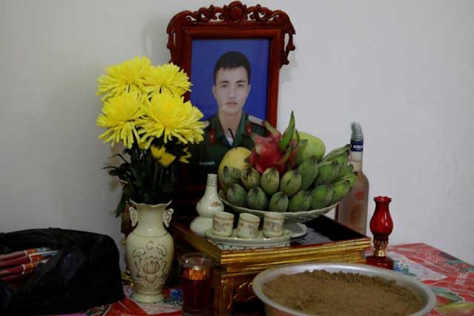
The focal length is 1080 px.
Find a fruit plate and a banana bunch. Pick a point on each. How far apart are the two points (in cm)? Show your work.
Fruit plate: pixel (287, 215), depth: about 241.9 cm
Banana bunch: pixel (292, 184), depth: about 241.7 cm
Difference in the image plane: about 7.1 cm
Depth difference = 241.9 - 241.7 = 0.2 cm
Total distance = sqrt(difference in the image plane^2 + depth difference^2) = sqrt(7.1^2 + 0.2^2) = 7.1 cm
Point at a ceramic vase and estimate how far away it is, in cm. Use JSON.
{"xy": [149, 251], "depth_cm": 237.1}
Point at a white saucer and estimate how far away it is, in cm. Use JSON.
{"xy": [248, 242], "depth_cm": 234.0}
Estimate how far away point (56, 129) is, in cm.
253.8
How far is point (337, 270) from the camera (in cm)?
234.7
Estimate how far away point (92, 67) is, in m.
2.553
